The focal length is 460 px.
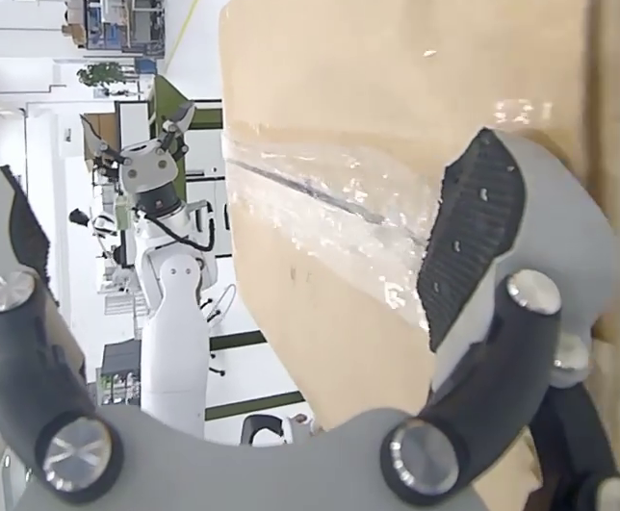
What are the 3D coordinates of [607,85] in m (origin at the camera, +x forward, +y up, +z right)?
(0.078, 0.029, 0.053)

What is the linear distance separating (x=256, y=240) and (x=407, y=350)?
0.597 feet

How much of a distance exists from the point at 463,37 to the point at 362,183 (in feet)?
0.239

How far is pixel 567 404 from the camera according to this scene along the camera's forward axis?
0.292 ft

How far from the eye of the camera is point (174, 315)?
0.591 metres

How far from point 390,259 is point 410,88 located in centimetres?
6.0

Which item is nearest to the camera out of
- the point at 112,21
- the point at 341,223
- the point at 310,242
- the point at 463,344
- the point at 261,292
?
the point at 463,344

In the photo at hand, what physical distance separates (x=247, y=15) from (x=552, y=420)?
0.257 meters

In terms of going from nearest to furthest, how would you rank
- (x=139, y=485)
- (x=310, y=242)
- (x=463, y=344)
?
1. (x=139, y=485)
2. (x=463, y=344)
3. (x=310, y=242)

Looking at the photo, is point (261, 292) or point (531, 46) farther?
point (261, 292)

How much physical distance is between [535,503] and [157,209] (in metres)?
0.535

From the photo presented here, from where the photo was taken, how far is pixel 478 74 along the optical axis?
0.336 feet

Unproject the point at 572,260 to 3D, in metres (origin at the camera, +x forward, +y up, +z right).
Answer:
(0.082, -0.001, 0.044)

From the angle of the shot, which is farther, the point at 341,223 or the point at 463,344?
the point at 341,223

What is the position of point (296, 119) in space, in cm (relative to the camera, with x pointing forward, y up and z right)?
(21.9, 6.6, -0.8)

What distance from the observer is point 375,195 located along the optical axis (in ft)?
0.530

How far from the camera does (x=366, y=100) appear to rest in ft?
0.506

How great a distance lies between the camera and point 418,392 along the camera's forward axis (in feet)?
0.554

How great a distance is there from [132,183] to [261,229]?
0.298 meters

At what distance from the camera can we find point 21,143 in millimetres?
5812

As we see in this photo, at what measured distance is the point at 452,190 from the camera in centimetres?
10.0

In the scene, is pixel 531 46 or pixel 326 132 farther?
pixel 326 132

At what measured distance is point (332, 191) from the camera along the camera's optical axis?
0.642ft
